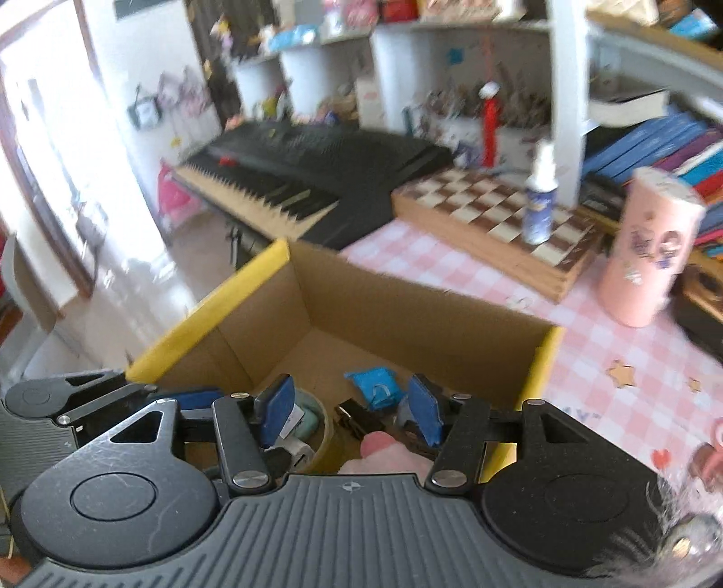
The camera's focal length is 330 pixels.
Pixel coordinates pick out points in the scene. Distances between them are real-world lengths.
distance from the point at 589,356 to the point at 358,101 ... 0.76 m
farther-by the point at 222,260 vs the point at 358,101 ... 1.20 m
nearer of the point at 83,329 and the point at 484,311 ... the point at 484,311
camera range to the point at 589,356 ... 0.28 m
distance camera to the point at 119,200 ... 2.06 m
dist the point at 222,260 to the point at 119,200 ... 1.11 m
camera depth of the point at 68,277 ... 1.91 m
